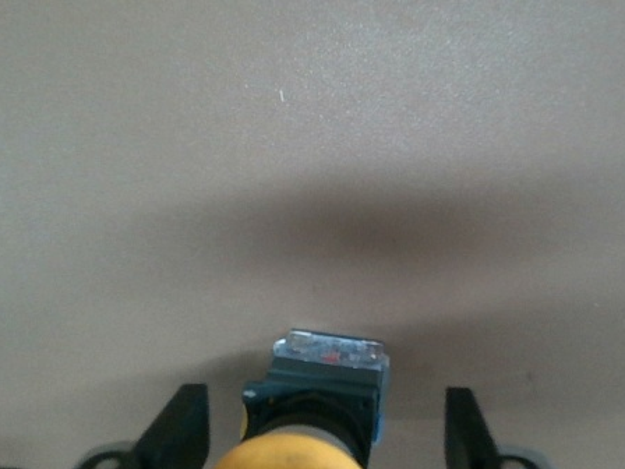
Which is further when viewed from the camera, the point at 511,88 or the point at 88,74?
the point at 88,74

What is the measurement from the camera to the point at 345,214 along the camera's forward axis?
0.587ft

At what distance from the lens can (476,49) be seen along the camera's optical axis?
0.538ft

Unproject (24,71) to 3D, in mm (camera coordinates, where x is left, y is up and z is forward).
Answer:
(96, 55, 188)

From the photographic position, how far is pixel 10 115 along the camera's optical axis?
0.191 meters

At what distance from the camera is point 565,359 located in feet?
0.575

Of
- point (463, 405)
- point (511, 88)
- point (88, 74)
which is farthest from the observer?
point (88, 74)

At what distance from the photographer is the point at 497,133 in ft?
0.548

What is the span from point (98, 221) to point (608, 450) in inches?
7.58

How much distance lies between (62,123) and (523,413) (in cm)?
18.5

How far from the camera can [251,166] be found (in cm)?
18.1

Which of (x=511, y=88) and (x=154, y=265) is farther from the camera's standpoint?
(x=154, y=265)

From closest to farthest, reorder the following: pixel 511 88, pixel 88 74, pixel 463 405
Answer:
pixel 463 405 < pixel 511 88 < pixel 88 74

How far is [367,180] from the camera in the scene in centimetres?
17.6

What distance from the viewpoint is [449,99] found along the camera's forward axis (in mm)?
168

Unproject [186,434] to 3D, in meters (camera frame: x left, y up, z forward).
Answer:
(0.032, -0.051, 0.143)

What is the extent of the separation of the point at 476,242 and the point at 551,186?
0.099ft

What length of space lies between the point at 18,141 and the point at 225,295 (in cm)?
8.8

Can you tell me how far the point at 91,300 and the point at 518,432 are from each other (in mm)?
155

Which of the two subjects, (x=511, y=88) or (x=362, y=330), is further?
(x=362, y=330)

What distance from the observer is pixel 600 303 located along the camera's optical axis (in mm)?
171

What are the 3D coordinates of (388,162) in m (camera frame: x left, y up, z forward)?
(-0.025, 0.023, 0.174)

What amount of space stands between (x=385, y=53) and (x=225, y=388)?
0.127 meters
